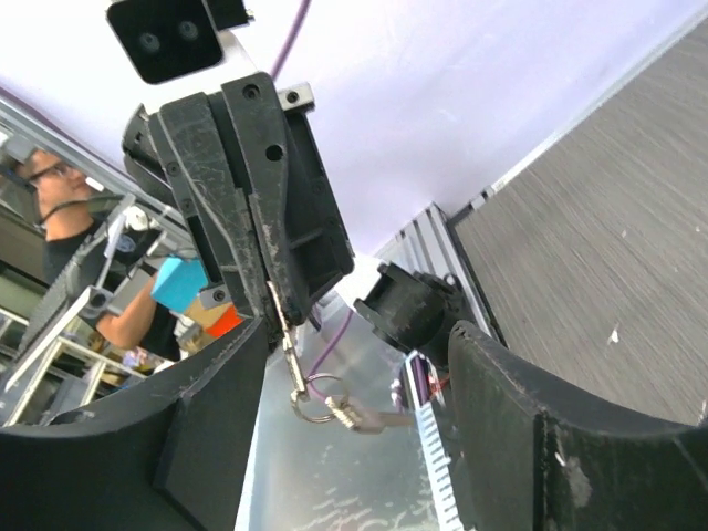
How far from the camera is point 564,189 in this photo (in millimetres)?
606

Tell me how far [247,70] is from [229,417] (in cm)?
18.1

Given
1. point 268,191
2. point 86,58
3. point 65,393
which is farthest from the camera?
point 65,393

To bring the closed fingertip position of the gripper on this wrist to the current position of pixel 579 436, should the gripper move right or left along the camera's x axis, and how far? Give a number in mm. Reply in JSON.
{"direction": "right", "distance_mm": 28}

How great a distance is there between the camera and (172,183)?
220 millimetres

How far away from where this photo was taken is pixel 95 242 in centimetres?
68.2

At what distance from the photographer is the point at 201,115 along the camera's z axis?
0.206 metres

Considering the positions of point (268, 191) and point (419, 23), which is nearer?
point (268, 191)

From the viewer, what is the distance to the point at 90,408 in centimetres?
7.8

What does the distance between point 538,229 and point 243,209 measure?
0.500m

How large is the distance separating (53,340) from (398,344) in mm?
514

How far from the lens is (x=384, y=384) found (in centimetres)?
65.3

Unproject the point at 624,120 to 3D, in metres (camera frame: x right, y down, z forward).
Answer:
(0.342, -0.184, 0.595)

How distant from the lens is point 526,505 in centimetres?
7.8

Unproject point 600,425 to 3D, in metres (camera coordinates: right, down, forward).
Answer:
(0.035, 0.023, 0.066)

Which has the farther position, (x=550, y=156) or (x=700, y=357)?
(x=550, y=156)

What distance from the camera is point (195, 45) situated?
22.4 cm

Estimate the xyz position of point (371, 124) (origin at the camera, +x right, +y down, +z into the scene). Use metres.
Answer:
(0.027, -0.215, 0.733)

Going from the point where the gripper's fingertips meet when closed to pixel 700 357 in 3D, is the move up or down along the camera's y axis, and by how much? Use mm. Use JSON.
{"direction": "down", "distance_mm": 55}

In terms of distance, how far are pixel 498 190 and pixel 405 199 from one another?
16.2 centimetres

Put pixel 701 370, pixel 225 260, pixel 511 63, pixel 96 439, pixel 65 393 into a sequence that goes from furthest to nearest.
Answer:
pixel 65 393 → pixel 511 63 → pixel 701 370 → pixel 225 260 → pixel 96 439

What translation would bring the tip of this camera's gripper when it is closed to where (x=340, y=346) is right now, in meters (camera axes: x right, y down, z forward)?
(-0.022, 0.115, 0.642)

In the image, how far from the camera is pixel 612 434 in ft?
0.182

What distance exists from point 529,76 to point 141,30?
0.639 m

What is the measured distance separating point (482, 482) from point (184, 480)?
0.208 feet

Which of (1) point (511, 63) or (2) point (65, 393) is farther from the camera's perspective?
(2) point (65, 393)

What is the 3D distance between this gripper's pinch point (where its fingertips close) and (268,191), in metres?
0.071
